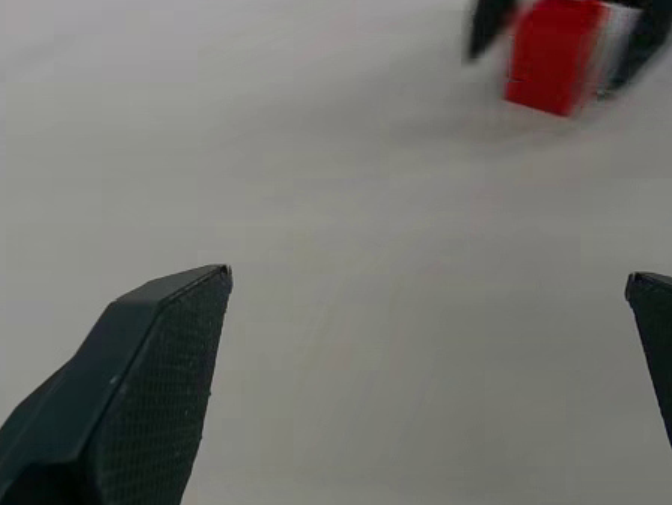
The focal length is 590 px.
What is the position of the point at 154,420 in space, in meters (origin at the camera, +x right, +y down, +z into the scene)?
(-0.021, 0.020, 0.072)

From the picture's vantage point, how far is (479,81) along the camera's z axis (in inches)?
10.70

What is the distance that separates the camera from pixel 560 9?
0.24 m

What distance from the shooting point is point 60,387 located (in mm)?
65

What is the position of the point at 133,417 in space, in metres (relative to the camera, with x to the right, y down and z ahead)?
(-0.022, 0.018, 0.068)

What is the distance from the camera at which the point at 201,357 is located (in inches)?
3.50

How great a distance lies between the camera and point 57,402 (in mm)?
64

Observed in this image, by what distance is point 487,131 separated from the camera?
0.25 m

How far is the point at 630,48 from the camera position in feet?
0.83

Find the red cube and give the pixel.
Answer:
(557, 48)

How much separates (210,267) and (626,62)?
0.756 feet

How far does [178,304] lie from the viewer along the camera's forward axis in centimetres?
8.1
